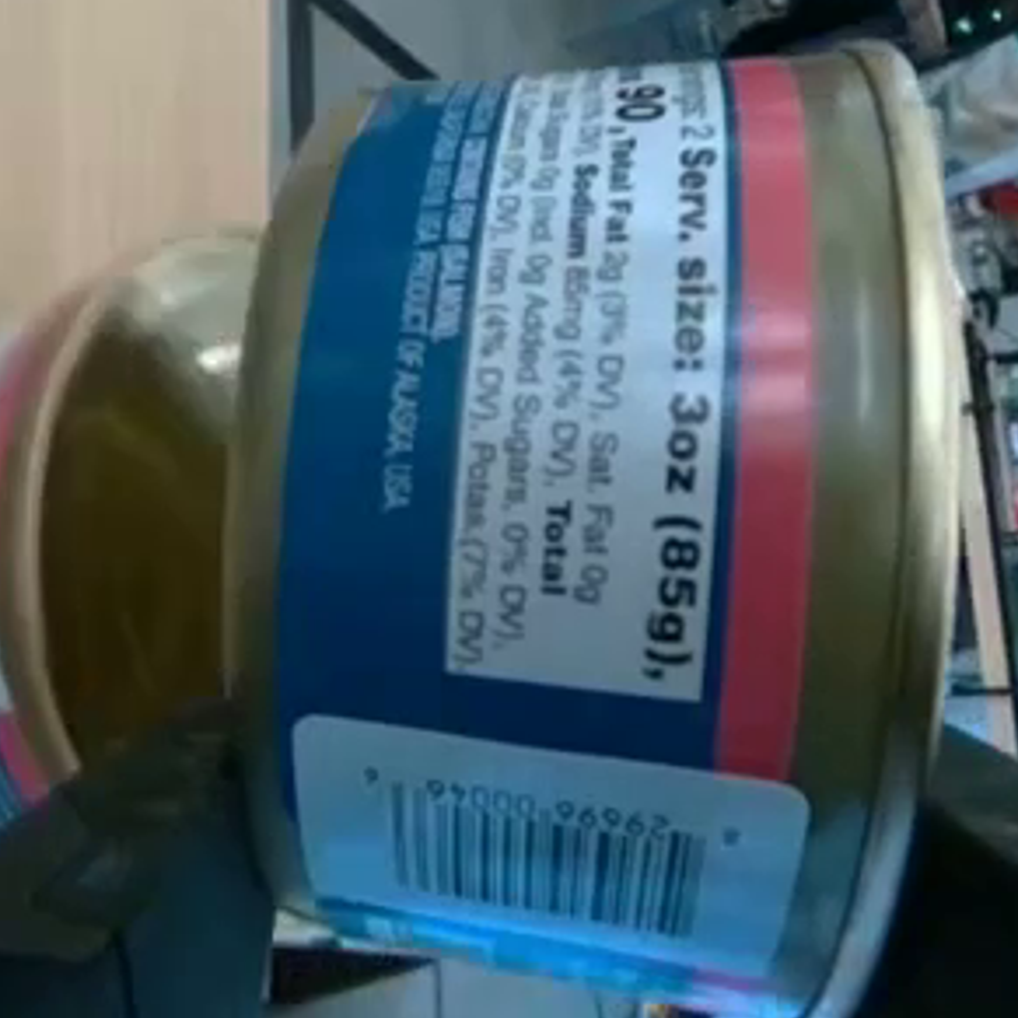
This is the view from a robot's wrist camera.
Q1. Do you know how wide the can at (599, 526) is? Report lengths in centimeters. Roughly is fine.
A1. approximately 5 cm

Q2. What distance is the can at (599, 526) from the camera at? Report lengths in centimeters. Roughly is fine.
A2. approximately 7 cm

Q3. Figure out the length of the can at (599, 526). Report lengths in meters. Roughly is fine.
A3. approximately 0.07 m

